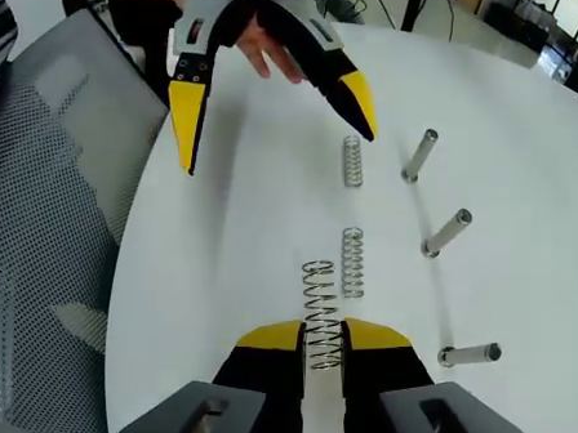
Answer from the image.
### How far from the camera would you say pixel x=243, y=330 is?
17.5 centimeters.

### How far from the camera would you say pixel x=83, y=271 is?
18.7 centimeters.

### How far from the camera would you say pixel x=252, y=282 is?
19.3 centimeters.

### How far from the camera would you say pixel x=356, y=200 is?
22.7 centimeters.

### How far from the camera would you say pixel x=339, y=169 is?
24.4 centimeters.

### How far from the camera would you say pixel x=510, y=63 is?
41.3 centimeters.

